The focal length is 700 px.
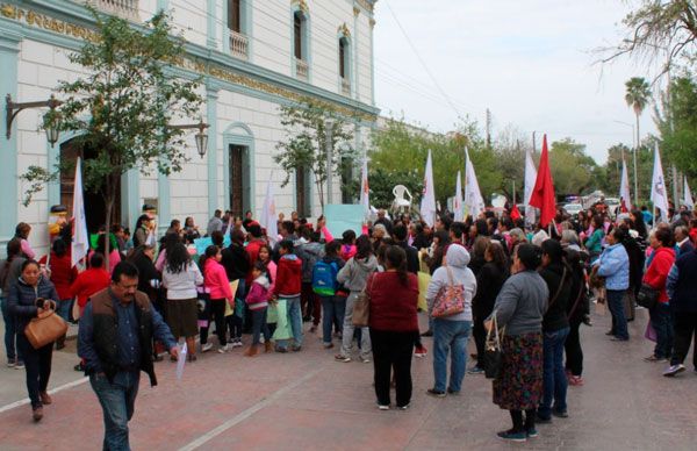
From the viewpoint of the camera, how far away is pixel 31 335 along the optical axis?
672 cm

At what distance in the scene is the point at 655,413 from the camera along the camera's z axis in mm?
6945

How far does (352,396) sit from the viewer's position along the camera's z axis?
7.77 metres

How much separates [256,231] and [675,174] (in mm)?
28044

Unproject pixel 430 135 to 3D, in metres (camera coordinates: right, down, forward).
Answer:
(4.10, -4.51, 35.31)

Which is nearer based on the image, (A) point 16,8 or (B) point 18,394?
(B) point 18,394

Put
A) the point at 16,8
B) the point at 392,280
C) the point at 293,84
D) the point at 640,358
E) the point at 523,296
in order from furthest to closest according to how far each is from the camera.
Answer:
the point at 293,84 > the point at 16,8 > the point at 640,358 > the point at 392,280 > the point at 523,296

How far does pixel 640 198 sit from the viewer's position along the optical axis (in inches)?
2473

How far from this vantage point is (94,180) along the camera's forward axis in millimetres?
10906

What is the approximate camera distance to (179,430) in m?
6.64

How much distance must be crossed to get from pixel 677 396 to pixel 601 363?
1705 mm

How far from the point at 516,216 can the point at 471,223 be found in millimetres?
4540

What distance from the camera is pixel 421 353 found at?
32.2ft

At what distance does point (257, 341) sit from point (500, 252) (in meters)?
3.83

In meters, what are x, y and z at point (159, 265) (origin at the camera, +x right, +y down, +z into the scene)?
(-2.64, 0.56, 9.87)

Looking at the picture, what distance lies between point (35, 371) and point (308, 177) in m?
18.6

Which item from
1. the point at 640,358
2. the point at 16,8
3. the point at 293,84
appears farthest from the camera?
the point at 293,84

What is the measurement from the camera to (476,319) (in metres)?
8.72

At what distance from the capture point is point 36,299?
7.33m

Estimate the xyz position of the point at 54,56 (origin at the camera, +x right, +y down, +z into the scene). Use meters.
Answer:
(-5.70, -3.27, 13.66)

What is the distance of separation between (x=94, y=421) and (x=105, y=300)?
2.32 metres

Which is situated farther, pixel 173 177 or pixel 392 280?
pixel 173 177

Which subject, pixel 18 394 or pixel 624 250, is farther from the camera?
pixel 624 250
